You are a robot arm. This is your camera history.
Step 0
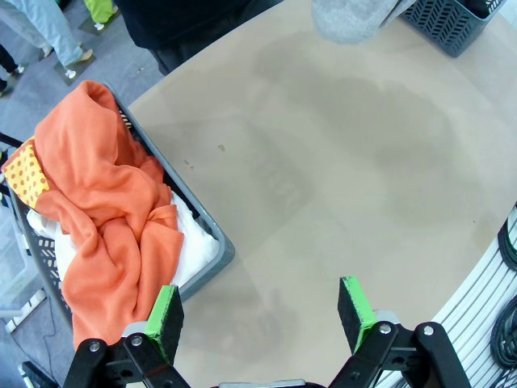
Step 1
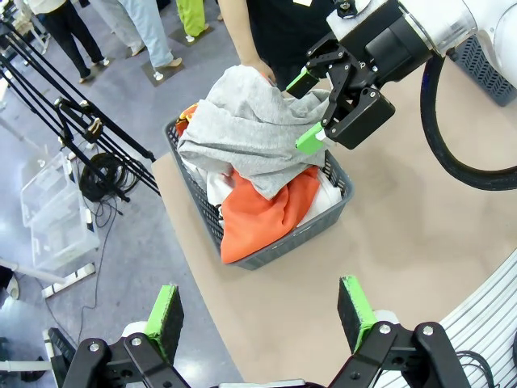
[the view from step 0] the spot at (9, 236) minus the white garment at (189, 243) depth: 105.0cm.
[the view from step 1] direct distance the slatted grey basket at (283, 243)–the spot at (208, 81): 181.0cm.
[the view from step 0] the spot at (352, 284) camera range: 12.3cm.
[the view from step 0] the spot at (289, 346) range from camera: 36.1cm.
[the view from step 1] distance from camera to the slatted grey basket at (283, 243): 41.7cm.
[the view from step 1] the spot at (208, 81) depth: 195.4cm.
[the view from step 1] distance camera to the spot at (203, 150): 39.2cm.
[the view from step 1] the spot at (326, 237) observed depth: 51.5cm.
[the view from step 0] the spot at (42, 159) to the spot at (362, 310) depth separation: 16.4cm.
